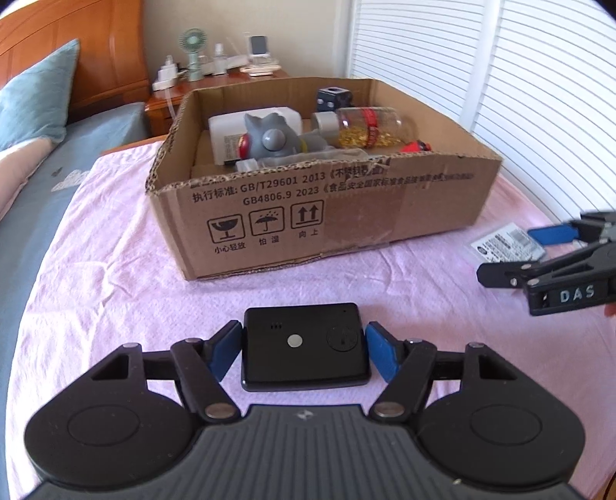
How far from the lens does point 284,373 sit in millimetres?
131

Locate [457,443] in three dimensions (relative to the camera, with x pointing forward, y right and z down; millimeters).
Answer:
(43, 32, 38)

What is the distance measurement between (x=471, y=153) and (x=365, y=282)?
5.92 inches

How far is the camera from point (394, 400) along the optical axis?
0.063 metres

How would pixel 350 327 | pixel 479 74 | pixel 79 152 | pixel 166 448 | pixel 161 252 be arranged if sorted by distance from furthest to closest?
pixel 79 152
pixel 479 74
pixel 161 252
pixel 350 327
pixel 166 448

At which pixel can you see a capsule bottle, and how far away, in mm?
[366,127], 262 mm

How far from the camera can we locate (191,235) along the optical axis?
15.5 cm

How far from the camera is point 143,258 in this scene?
0.654ft

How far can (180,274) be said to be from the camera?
19.1cm

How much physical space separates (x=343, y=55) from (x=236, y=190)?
1271 mm

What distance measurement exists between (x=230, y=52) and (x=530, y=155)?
3.637ft

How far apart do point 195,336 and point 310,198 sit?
0.352 feet

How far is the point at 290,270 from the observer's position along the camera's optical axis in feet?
0.640

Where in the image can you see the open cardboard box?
[327,208]

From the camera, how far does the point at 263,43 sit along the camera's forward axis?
0.782 metres

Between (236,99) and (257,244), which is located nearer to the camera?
(257,244)

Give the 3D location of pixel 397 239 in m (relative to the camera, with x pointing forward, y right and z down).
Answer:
(0.210, 0.071, -0.014)

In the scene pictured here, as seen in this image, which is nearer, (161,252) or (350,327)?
(350,327)

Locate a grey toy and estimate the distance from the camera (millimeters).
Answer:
(270,135), 192 millimeters

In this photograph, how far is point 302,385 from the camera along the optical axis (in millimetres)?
130
